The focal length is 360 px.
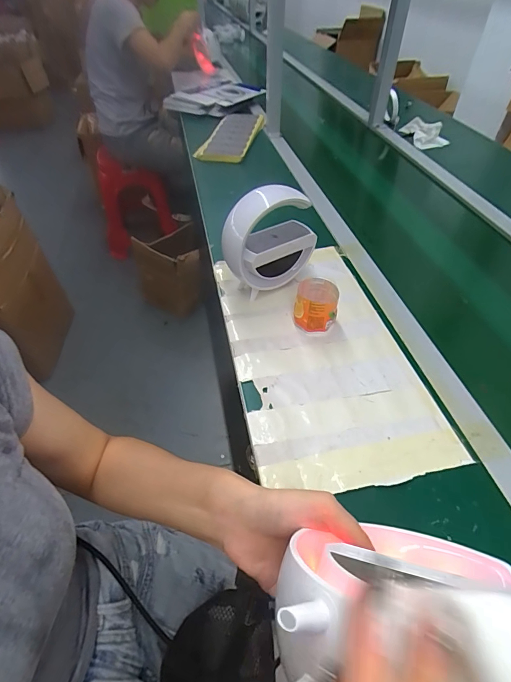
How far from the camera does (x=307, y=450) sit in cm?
41.8

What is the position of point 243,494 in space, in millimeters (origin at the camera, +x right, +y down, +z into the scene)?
(-9, 114, 270)

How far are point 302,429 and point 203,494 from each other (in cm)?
17.7

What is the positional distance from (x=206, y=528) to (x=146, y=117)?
5.713 feet

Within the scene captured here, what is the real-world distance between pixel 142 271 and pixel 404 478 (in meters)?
1.44

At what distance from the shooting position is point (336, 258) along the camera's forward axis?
2.225 feet

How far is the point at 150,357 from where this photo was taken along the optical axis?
1.55 metres

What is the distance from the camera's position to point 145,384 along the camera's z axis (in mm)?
1514

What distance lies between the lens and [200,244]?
1411 millimetres

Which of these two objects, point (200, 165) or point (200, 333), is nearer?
point (200, 165)

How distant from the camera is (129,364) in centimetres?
155.8

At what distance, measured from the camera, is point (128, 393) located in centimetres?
150.8

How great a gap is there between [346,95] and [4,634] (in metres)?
1.62

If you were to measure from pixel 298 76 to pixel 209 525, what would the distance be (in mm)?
1912

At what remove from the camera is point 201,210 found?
0.79m

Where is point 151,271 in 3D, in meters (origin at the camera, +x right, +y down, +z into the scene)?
(-0.444, -0.295, 1.561)

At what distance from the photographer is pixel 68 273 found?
200.2cm

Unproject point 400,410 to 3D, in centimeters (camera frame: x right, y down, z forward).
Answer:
(18.2, 8.7, 45.7)

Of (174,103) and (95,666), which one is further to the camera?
(174,103)

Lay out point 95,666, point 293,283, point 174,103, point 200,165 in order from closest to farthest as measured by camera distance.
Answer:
point 95,666
point 293,283
point 200,165
point 174,103

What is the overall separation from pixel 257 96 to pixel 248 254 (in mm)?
1023

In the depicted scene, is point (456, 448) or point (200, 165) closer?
point (456, 448)

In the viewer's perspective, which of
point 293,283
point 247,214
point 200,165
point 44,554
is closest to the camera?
point 44,554
